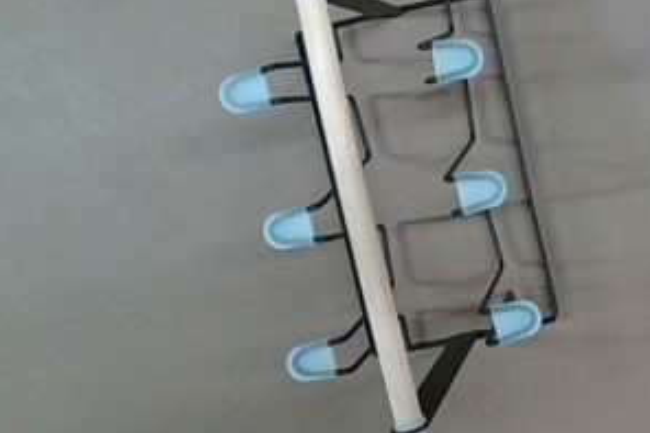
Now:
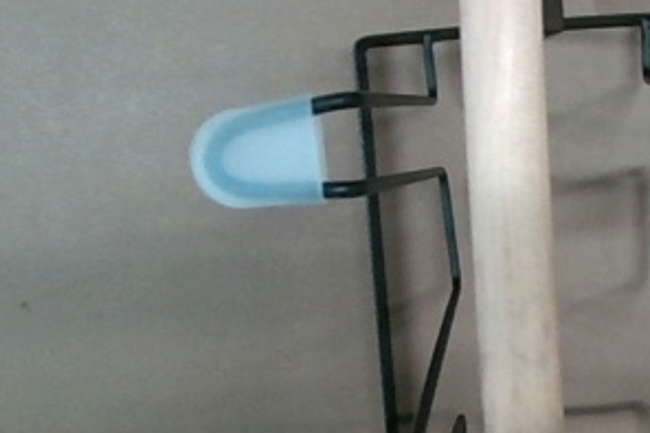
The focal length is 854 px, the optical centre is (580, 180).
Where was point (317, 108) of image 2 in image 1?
[262, 71]
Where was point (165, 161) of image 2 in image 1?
[207, 112]
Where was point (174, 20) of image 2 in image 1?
[199, 36]
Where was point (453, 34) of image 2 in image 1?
[347, 22]
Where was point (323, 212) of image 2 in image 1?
[294, 128]
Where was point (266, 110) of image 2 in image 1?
[241, 74]
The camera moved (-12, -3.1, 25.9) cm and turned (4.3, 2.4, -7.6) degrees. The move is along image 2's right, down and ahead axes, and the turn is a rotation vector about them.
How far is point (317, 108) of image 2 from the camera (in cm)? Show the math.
Match in image 1: (262, 71)
Lens distortion: small
Without the rotation = (262, 71) rotated by (-4.3, -2.4, 7.6) degrees = (237, 91)
Shift in x = 237 − 317 = -80 px
Pixels from centre = 237 − 580 = -343 px
Depth = (focal length × move right − pixels from centre × move ahead) / shift = (854 × (-12) − (-343) × 25.9) / (-80) = (-10248 − (-8883.7)) / (-80) = -1364.3 / (-80) = 17.1 cm
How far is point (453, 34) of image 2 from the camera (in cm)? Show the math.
Match in image 1: (347, 22)
Lens distortion: small
Without the rotation = (347, 22) rotated by (-4.3, -2.4, 7.6) degrees = (330, 54)
Shift in x = 330 − 453 = -123 px
Pixels from centre = 330 − 580 = -250 px
Depth = (focal length × move right − pixels from centre × move ahead) / shift = (854 × (-12) − (-250) × 25.9) / (-123) = (-10248 − (-6475)) / (-123) = -3773 / (-123) = 30.7 cm
